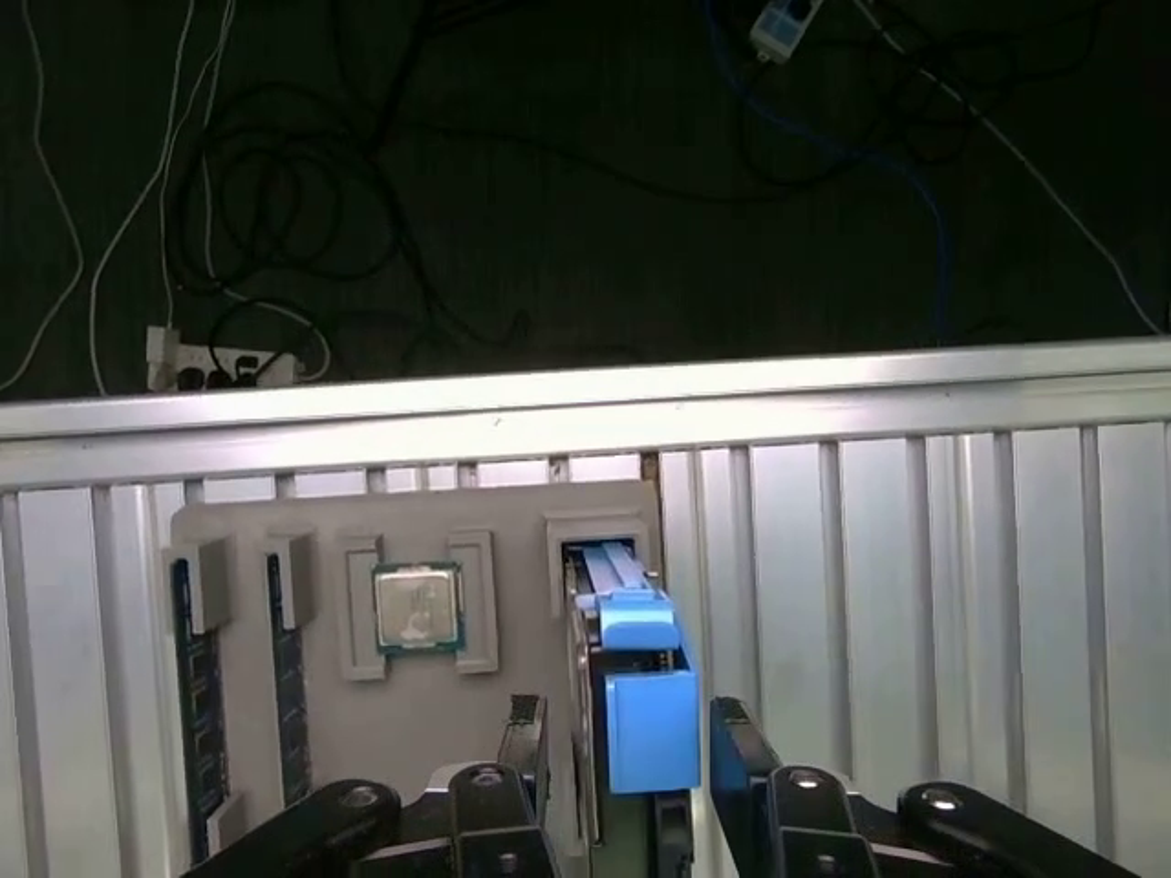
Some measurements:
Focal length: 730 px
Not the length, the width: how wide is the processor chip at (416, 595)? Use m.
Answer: About 0.034 m
